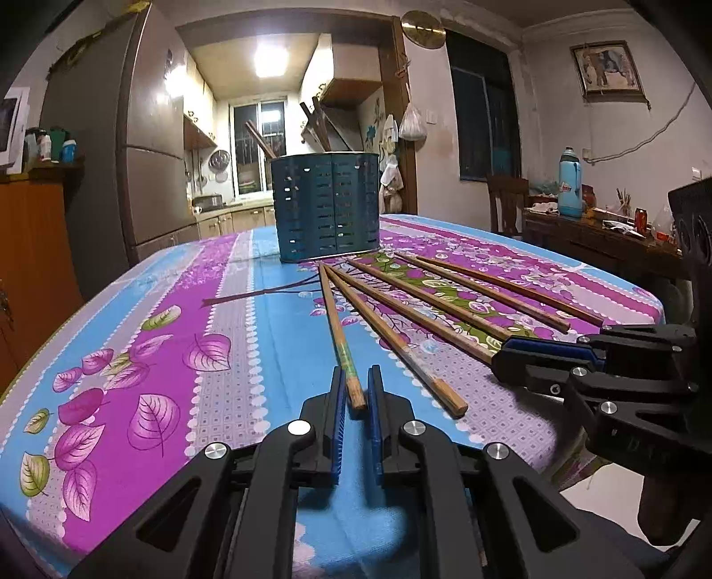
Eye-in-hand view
Query: How far away from the viewer does the point at (x=140, y=324) sit?
Result: It's 205 millimetres away.
Query: In this picture, how far from the camera is the point at (x=185, y=124)?
Result: It's roughly 1650 millimetres from the lens.
Query: Tell me the distance between the point at (x=185, y=124) and the point at (x=272, y=274).
Result: I'd say 2442 millimetres.
Query: Work out which of the point at (x=241, y=89) and the point at (x=414, y=294) is closer to the camera.
Result: The point at (x=414, y=294), by the look of it.
Query: Could you estimate how far the point at (x=429, y=372) is from the camera?
Result: Looks like 135 millimetres.
Query: Nearer to camera: the point at (x=312, y=519), or the point at (x=272, y=274)?
Result: The point at (x=312, y=519) is in front.
Query: How far is the point at (x=140, y=324) located from the point at (x=241, y=89)?
Result: 3656 millimetres
